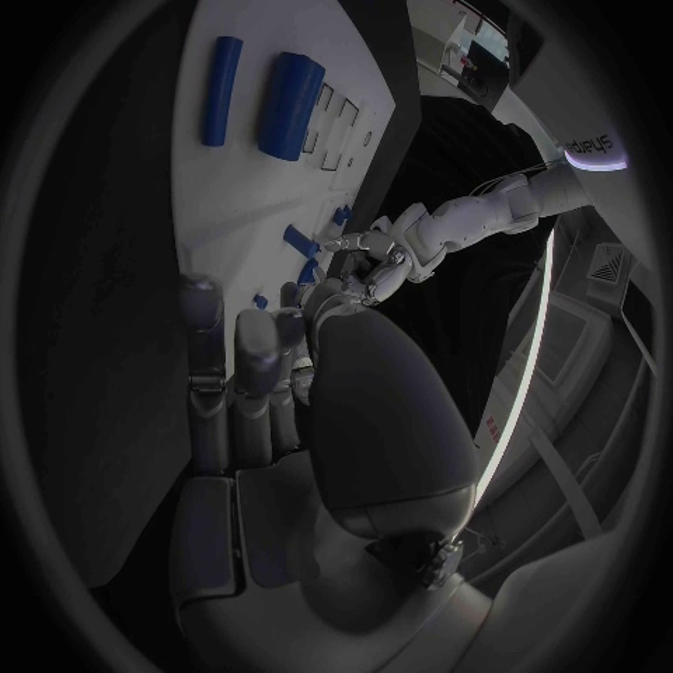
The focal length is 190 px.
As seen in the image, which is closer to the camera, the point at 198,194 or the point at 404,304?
the point at 198,194

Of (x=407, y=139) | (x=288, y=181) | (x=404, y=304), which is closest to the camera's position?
(x=288, y=181)

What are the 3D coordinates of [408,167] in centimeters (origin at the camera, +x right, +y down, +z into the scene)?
(45.7, -80.0, 89.3)

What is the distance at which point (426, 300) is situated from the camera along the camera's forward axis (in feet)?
2.99

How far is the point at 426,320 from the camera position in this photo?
36.16 inches

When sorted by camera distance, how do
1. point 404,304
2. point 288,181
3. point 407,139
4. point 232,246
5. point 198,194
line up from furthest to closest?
1. point 404,304
2. point 407,139
3. point 288,181
4. point 232,246
5. point 198,194

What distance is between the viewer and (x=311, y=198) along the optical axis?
21.8 centimetres

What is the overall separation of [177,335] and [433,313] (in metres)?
1.04

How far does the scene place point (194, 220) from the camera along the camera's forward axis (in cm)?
9.8

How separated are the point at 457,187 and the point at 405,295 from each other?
0.76 m

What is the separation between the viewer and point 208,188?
9.4 cm

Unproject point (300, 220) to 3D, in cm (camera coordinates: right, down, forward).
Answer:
(-3.6, -10.8, 20.3)

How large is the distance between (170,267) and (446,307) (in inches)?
43.85

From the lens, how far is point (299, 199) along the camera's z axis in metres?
0.20

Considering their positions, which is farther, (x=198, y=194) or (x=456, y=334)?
(x=456, y=334)

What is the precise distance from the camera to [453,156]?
894 millimetres

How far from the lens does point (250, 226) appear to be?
0.451 feet

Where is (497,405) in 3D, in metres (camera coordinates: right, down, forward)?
(2.451, 0.825, 2.091)

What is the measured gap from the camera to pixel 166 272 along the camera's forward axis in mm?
105

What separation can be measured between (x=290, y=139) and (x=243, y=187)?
50 mm

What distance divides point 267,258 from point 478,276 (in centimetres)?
124.6

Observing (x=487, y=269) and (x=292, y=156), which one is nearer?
(x=292, y=156)

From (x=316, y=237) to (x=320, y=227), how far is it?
0.02m
